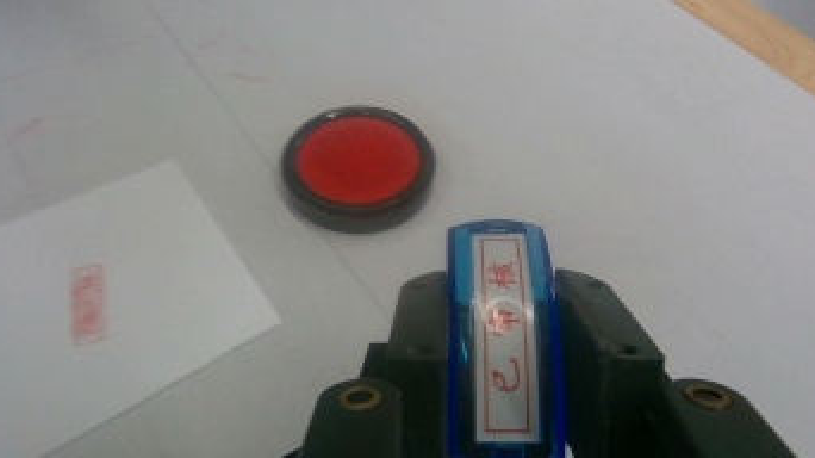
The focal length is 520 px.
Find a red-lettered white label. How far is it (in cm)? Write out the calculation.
Pixel: (501, 285)
Edges: (499, 237), (509, 442)
Span in the image = sqrt((509 - 499)^2 + (442 - 237)^2) = 205 px
Actual span ≈ 3.6 cm
Distance from the camera = focal length * actual span / span in the image = 520 * 3.6 / 205 = 9.1 cm
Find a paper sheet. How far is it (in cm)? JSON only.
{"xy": [106, 294], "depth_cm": 20.0}
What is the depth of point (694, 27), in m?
0.342
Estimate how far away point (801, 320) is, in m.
0.225
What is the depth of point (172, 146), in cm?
24.4
